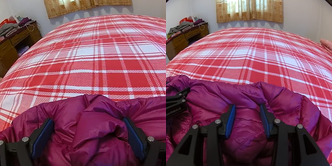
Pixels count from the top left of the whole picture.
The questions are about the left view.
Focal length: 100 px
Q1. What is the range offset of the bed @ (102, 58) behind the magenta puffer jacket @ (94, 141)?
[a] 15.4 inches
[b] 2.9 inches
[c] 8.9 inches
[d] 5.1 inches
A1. d

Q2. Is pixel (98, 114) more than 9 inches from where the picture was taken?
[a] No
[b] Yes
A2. a

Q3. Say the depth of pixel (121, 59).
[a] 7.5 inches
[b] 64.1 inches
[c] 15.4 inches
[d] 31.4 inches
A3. a

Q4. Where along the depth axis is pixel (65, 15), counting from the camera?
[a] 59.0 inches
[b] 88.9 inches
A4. a

